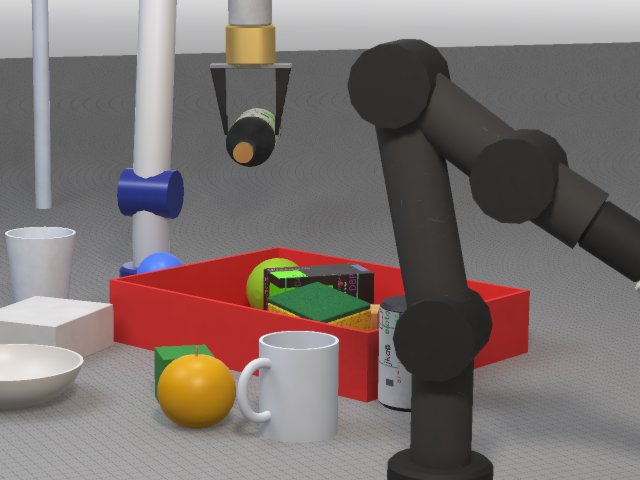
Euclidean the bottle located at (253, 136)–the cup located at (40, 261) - 0.61 m
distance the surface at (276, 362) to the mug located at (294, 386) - 0.03 m
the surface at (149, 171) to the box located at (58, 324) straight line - 0.43 m
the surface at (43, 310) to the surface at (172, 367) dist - 0.35 m
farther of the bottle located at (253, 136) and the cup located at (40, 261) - the bottle
